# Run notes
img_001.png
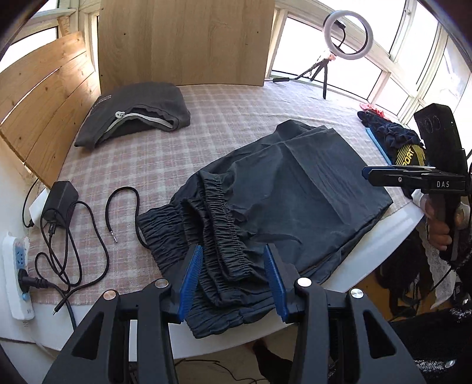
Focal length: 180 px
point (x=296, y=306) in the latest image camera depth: 63 mm.
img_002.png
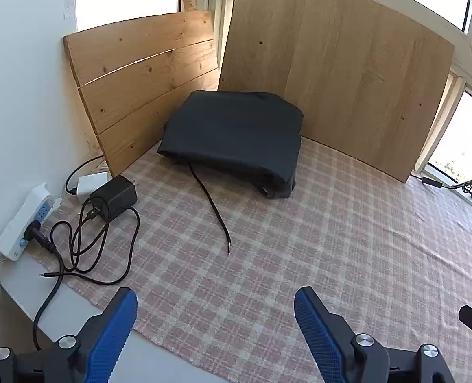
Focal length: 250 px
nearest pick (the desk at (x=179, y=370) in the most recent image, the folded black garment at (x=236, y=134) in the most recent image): The desk.
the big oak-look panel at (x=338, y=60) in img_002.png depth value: 497 mm.
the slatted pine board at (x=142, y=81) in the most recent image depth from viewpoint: 431 mm.
